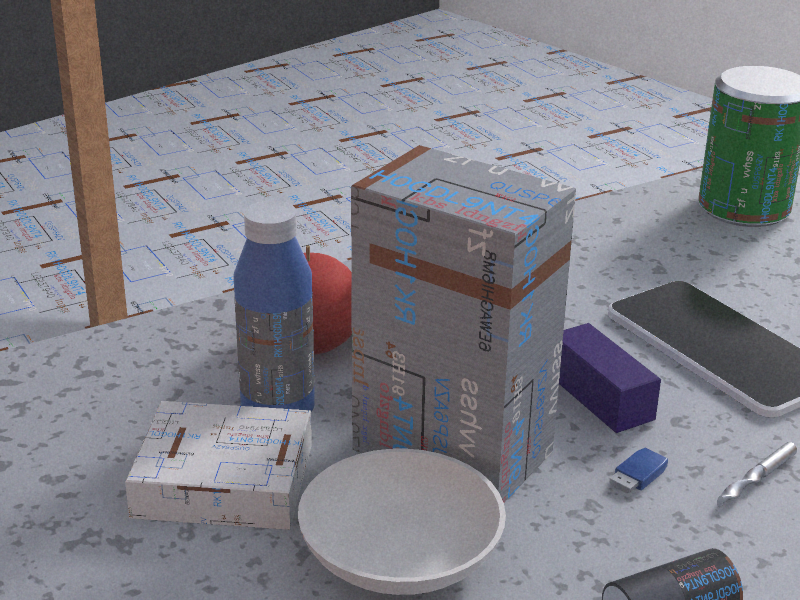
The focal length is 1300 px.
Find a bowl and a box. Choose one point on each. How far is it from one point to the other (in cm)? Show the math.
Bowl: pixel (401, 520), depth ≈ 70.8 cm
Box: pixel (459, 311), depth ≈ 67.7 cm
Gap across the image ≈ 11.8 cm
Depth gap = 70.8 - 67.7 = 3.1 cm
Total distance = √(gap across the image² + depth gap²) = √(11.8² + 3.1²) = 12.2 cm
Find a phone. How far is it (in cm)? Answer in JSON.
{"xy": [716, 345], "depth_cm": 86.2}
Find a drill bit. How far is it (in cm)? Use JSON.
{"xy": [758, 472], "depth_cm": 74.7}
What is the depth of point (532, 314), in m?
0.684
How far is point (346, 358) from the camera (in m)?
0.857
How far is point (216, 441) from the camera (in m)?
0.731
